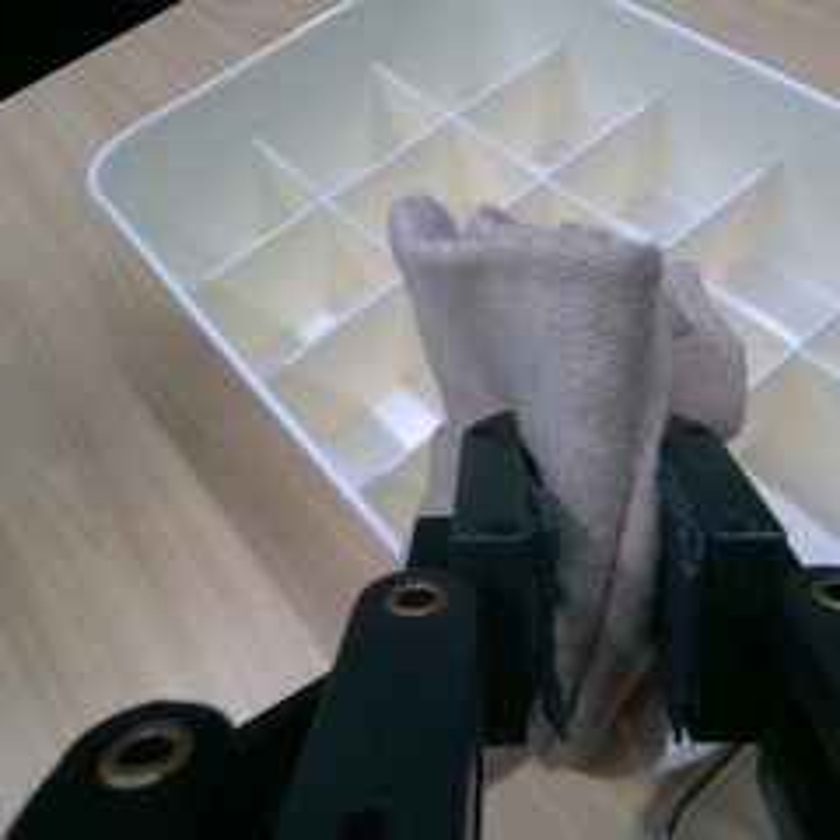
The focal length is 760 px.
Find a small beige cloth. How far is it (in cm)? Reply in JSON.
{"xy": [575, 337], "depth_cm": 8.7}
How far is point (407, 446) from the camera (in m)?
0.289
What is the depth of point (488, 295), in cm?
9.3
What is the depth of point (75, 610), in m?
0.272
